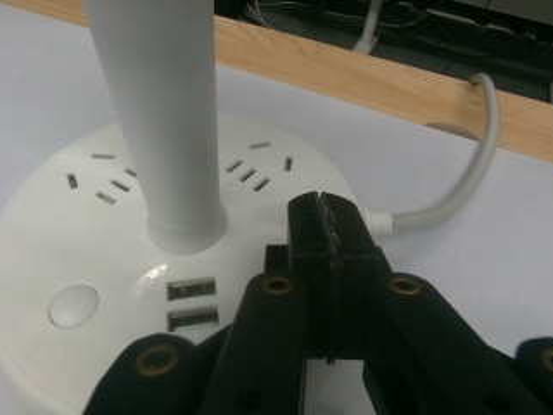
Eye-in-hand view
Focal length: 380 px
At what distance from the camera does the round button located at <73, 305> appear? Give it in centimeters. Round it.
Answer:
10 cm
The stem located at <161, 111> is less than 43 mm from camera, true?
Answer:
no
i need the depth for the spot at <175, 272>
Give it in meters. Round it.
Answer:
0.11 m
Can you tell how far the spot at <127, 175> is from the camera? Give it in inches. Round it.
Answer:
5 in
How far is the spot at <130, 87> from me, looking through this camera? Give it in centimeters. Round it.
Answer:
7 cm
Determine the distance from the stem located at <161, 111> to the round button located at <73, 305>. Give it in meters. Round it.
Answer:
0.06 m
